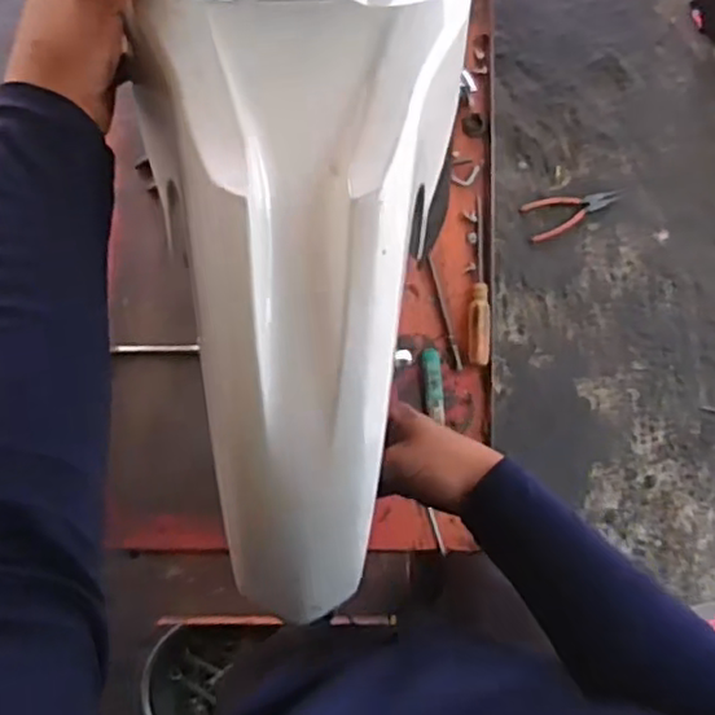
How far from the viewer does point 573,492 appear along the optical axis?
1480 millimetres

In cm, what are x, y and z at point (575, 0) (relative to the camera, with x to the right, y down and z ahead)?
(45.4, -74.3, 155.7)

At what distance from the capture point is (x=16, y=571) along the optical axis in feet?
1.076

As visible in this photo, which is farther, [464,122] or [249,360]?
[464,122]

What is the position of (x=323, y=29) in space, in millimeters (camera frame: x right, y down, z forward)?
(-19, -181, 412)

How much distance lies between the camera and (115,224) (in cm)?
101.9

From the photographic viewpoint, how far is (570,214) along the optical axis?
4.977ft

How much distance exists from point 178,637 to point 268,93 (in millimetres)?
1204

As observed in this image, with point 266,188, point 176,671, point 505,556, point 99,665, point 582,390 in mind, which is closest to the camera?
point 99,665

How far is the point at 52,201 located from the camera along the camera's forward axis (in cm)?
39.0

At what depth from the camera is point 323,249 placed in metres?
0.406

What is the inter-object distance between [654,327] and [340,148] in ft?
4.051

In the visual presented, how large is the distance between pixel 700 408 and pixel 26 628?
145.0 cm

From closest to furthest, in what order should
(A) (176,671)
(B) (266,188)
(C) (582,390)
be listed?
(B) (266,188), (A) (176,671), (C) (582,390)

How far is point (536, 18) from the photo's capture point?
1530mm

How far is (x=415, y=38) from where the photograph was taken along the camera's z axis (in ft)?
1.362

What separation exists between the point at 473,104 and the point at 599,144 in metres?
0.559

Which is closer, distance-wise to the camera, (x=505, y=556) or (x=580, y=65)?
(x=505, y=556)

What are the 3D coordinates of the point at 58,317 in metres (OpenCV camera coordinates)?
(-0.155, -0.020, 0.388)

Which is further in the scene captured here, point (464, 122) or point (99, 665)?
point (464, 122)

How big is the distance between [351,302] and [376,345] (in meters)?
0.032

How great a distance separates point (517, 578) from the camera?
0.535m

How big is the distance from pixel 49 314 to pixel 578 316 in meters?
1.278
